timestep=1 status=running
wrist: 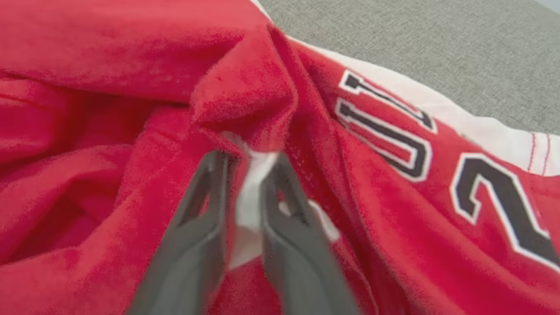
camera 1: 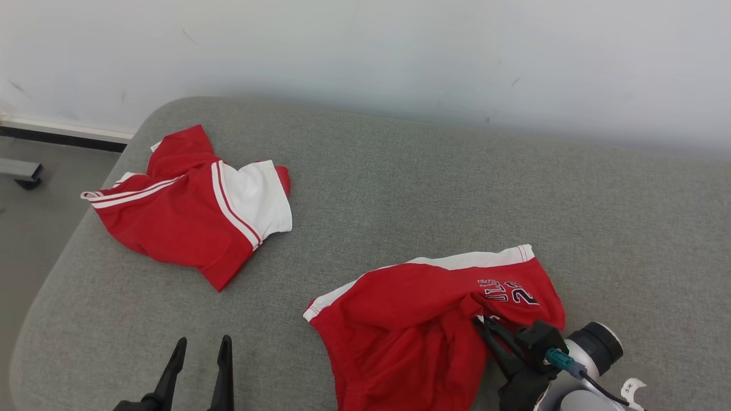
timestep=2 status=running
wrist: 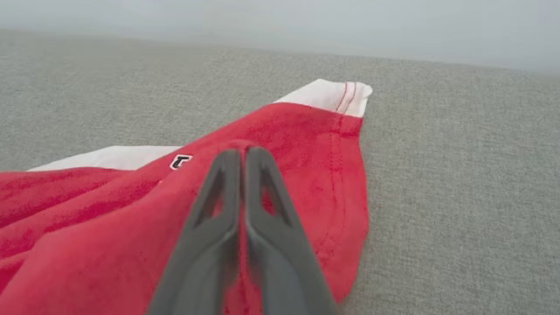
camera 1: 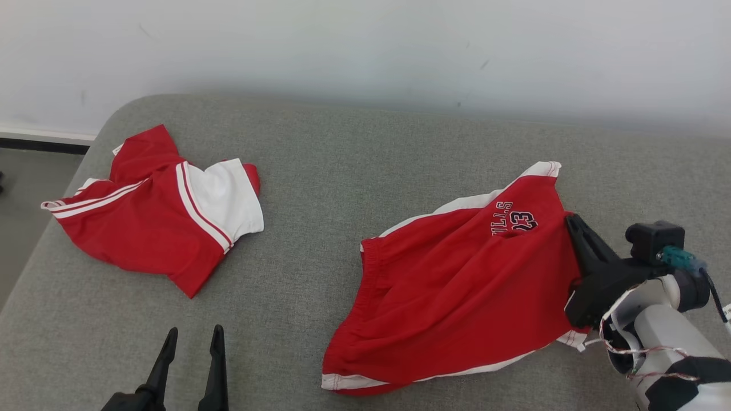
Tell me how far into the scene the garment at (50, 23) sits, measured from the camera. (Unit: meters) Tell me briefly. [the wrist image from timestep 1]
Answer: Relative to the camera, the garment at (50, 23) sits at a depth of 0.133 m.
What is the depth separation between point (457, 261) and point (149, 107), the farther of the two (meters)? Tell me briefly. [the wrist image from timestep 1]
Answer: The depth of point (149, 107) exceeds that of point (457, 261) by 0.040 m.
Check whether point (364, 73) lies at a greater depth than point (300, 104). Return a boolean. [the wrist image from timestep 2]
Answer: true
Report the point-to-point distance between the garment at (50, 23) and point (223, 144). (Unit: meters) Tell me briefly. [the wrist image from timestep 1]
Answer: The real-world distance between the garment at (50, 23) and point (223, 144) is approximately 0.076 m.
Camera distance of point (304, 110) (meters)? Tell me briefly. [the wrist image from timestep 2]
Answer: The distance from the camera to point (304, 110) is 0.233 m.
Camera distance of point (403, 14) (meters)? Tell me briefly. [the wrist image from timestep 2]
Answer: Relative to the camera, point (403, 14) sits at a depth of 0.435 m.
